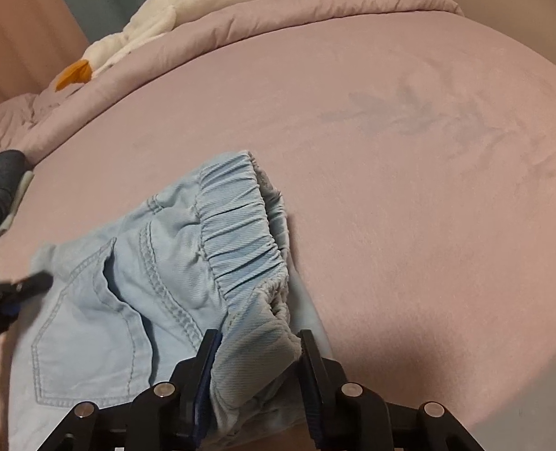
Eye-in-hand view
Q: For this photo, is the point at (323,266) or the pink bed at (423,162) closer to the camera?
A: point at (323,266)
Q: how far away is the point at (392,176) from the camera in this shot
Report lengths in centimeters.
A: 17.5
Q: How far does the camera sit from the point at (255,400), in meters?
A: 0.089
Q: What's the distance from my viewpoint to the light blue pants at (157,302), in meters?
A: 0.143
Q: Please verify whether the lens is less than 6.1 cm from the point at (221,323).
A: no
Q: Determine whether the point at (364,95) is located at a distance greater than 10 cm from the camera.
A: yes
